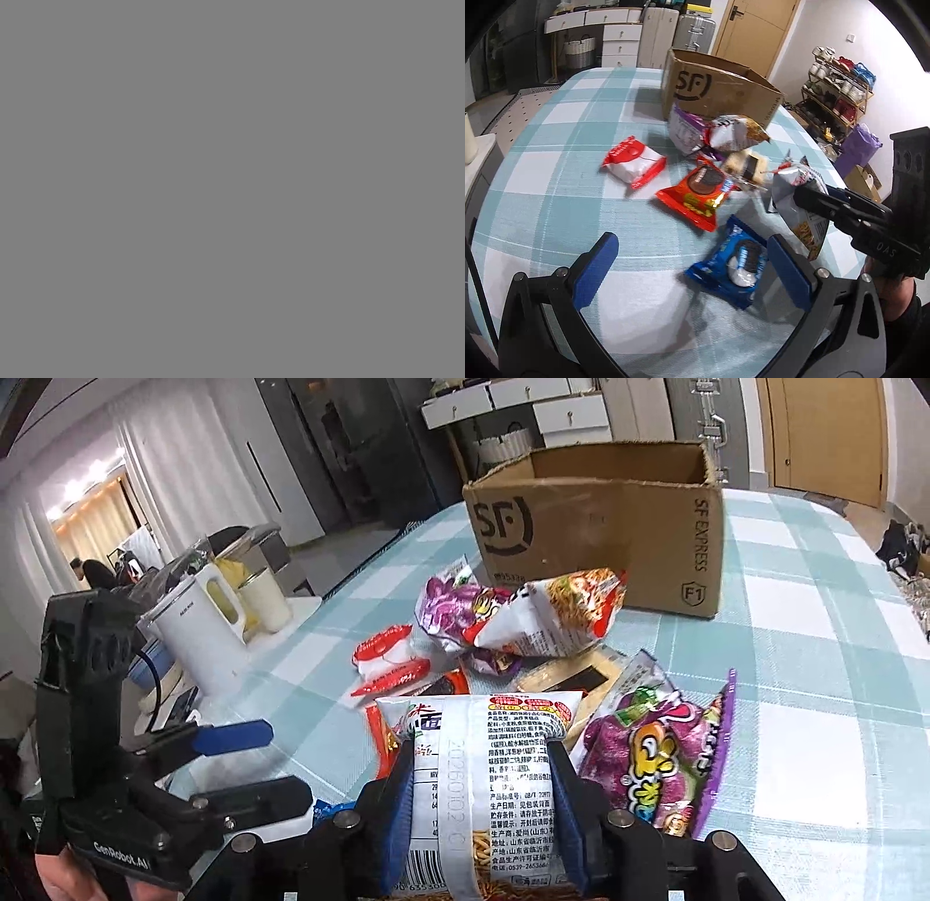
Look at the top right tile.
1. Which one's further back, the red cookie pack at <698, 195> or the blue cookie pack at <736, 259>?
The red cookie pack.
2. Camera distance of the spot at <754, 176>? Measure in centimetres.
Approx. 26 cm.
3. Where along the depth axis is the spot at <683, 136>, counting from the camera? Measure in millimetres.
Approx. 229 mm.
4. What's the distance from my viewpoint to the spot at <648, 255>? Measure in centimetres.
Approx. 17 cm.
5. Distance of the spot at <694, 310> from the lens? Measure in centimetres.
Approx. 14 cm.
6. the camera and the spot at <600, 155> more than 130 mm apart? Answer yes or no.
Yes.
